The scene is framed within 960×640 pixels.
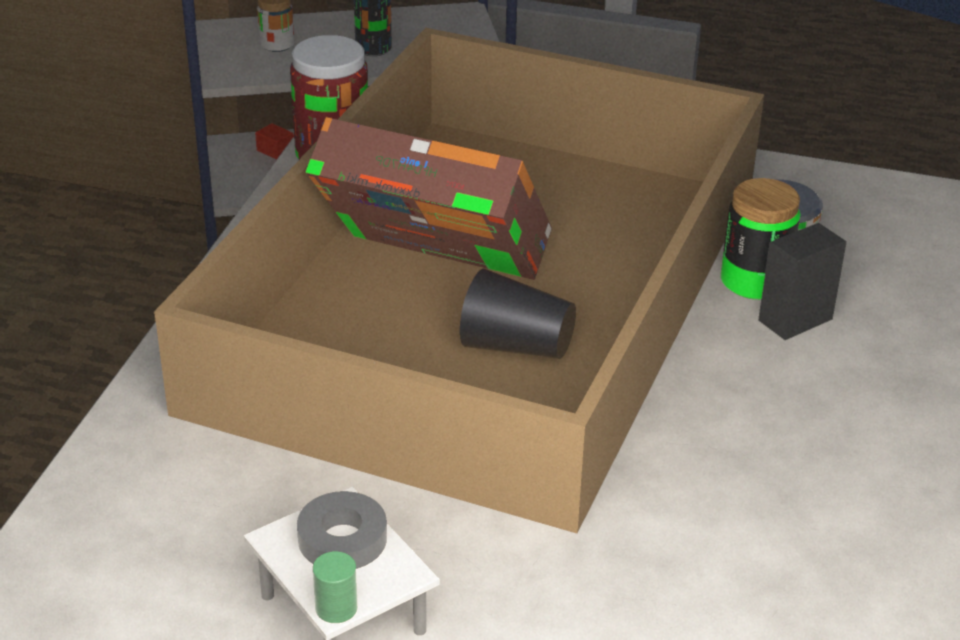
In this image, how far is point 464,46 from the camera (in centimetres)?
185.5

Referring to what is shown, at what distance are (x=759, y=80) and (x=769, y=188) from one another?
2.357 meters

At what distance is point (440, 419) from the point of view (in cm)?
136.9

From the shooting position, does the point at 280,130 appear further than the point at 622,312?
Yes

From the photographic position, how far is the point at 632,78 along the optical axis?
1.795 meters

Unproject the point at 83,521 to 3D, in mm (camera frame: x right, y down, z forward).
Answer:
(-339, 172, 1386)

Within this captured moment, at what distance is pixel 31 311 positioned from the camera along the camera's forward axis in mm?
3122

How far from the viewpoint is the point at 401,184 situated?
155.4 centimetres

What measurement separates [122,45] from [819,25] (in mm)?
1837

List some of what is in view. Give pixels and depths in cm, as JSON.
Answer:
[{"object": "cup", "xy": [515, 318], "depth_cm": 152.4}, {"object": "box", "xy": [431, 197], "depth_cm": 154.3}]

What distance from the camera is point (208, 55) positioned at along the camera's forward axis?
2896 mm

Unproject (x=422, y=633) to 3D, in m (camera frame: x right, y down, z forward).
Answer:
(-0.046, 0.249, 1.288)

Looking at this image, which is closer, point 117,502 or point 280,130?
point 117,502

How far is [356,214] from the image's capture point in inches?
65.29

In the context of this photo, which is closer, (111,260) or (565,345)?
(565,345)

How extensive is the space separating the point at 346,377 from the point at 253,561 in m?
0.172

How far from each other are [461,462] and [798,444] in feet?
1.051

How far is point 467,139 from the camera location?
1903 mm
